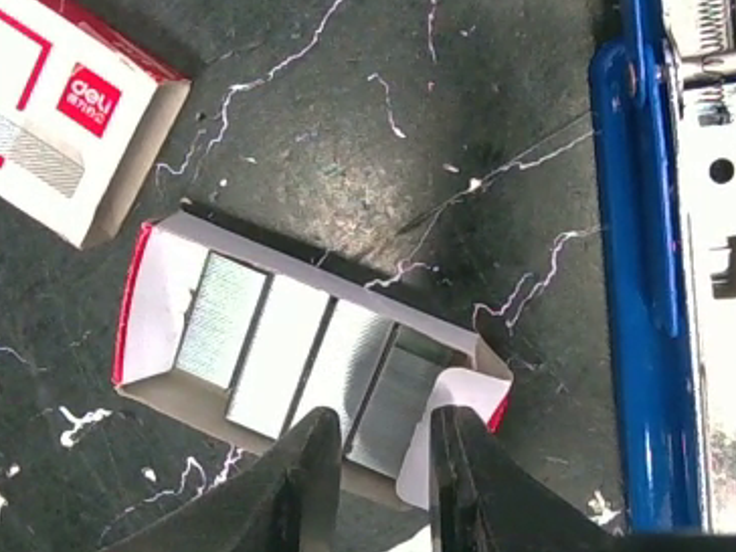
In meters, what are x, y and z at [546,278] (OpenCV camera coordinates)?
(0.035, 0.000, 0.156)

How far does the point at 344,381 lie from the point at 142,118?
61 mm

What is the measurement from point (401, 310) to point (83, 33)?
0.250 feet

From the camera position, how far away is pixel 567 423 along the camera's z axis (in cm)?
16.3

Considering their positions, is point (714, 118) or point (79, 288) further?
point (79, 288)

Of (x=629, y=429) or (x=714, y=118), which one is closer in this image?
(x=714, y=118)

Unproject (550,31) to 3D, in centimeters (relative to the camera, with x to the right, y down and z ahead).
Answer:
(3.3, -4.4, 14.5)

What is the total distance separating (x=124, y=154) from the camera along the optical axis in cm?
15.2

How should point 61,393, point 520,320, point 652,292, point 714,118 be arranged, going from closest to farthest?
point 714,118
point 652,292
point 520,320
point 61,393

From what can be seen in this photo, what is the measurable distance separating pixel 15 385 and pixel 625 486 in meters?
0.140

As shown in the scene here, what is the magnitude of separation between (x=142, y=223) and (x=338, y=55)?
0.054 metres

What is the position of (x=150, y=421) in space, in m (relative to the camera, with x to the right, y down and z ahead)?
(-0.049, 0.033, 0.183)

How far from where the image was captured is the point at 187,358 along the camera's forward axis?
16.2 cm

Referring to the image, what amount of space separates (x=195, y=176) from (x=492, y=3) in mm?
68

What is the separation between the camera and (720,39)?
11.9cm

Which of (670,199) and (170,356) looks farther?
(170,356)

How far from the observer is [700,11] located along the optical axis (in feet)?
0.391

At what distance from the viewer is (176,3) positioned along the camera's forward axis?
15.8 centimetres

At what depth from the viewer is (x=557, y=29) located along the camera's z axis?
0.145 m

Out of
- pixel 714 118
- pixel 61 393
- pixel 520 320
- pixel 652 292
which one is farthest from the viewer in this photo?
pixel 61 393

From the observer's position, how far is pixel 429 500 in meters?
0.160

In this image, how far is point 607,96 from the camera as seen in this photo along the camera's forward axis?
0.453 feet

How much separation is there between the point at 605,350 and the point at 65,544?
5.47 inches
